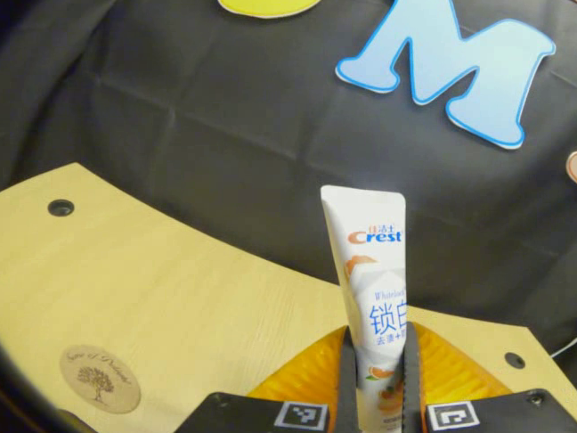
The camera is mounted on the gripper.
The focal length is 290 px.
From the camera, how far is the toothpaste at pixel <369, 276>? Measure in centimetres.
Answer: ~10.0 cm
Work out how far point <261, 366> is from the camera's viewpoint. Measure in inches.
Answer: ~12.1 in
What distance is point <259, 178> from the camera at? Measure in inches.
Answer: ~23.9 in
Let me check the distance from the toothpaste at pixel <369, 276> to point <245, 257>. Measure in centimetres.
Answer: ~45.6 cm
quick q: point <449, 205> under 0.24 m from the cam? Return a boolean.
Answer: false
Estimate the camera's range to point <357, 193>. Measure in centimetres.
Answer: ~10.3 cm
